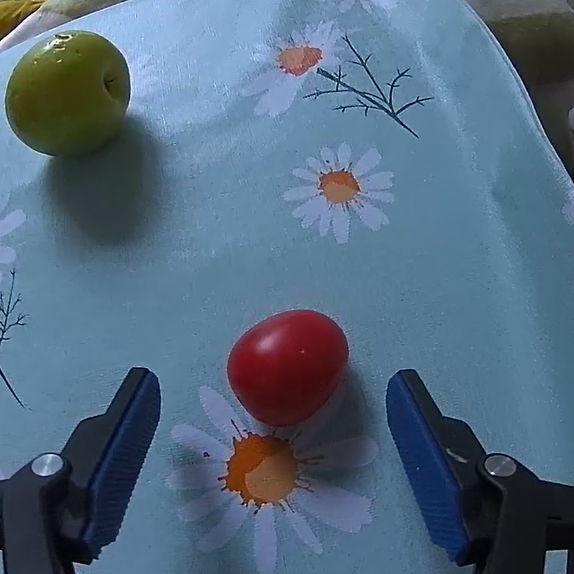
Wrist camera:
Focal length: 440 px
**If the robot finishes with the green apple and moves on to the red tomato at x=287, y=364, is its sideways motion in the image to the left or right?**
right

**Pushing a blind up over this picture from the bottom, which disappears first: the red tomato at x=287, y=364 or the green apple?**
the red tomato

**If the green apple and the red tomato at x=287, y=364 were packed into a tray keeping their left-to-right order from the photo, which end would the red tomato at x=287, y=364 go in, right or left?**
right

